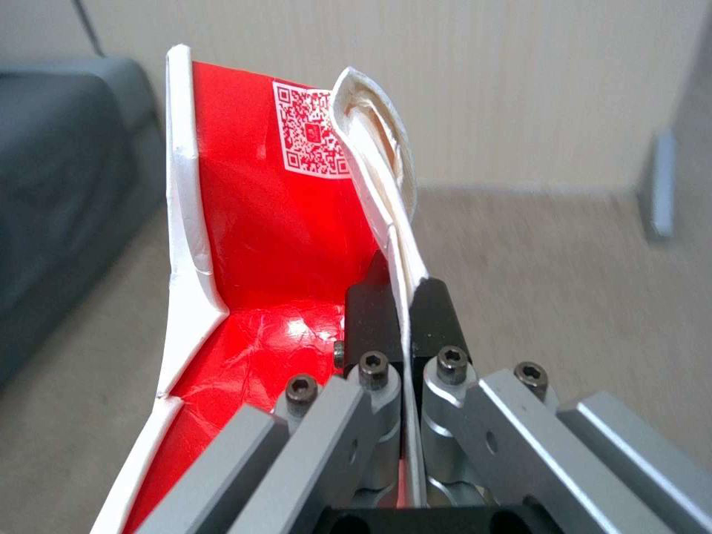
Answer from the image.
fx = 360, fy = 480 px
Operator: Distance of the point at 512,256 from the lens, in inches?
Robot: roughly 28.0 inches
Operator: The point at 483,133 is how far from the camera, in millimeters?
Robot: roughly 669 millimeters
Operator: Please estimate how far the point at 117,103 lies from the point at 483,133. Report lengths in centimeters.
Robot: roughly 77.0 centimeters
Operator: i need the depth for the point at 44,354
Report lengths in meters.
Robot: roughly 0.716 meters
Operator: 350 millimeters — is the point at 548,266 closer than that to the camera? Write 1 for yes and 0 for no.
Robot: 0
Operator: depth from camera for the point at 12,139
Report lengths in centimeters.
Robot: roughly 63.9 centimeters
